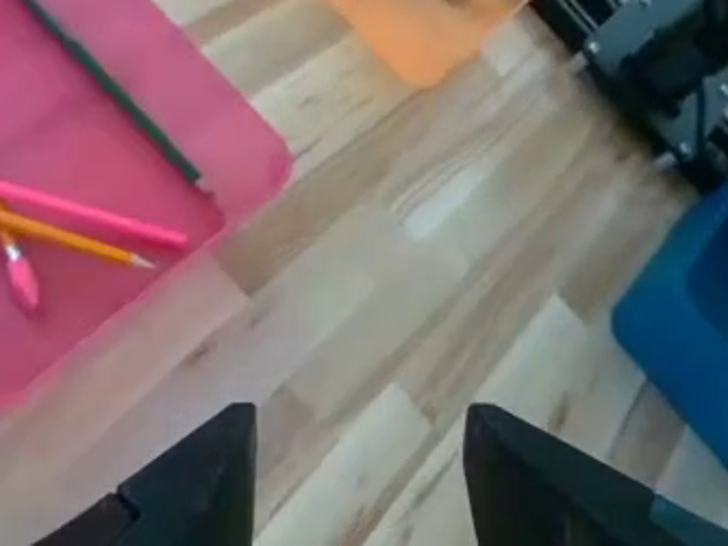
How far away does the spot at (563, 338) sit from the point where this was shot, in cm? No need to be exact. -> It's about 48 centimetres away.
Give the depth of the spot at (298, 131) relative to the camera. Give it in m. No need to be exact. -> About 0.44 metres from the camera.
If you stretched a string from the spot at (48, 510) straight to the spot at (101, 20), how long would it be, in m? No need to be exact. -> About 0.27 metres apart.
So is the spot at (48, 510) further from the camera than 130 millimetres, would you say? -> Yes.
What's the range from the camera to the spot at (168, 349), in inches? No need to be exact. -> Depth: 14 inches.
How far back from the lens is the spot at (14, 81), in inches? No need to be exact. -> It's 14 inches away.
